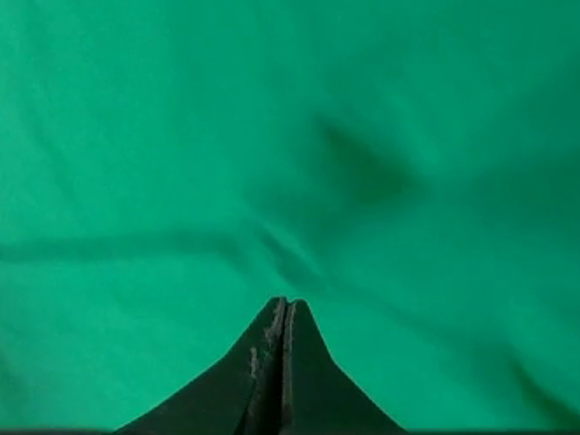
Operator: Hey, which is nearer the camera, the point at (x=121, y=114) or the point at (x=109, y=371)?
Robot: The point at (x=121, y=114).
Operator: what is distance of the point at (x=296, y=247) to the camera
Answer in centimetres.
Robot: 23.8 centimetres.
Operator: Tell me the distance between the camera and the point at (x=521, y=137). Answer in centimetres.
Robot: 17.7 centimetres.
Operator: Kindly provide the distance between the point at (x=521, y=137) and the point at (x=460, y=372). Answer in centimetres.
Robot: 8.3 centimetres.
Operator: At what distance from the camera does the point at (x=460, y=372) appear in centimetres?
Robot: 21.9 centimetres.
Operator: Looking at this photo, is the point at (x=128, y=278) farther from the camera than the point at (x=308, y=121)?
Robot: Yes.
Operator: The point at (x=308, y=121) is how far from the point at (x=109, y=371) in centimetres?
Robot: 19.5 centimetres.
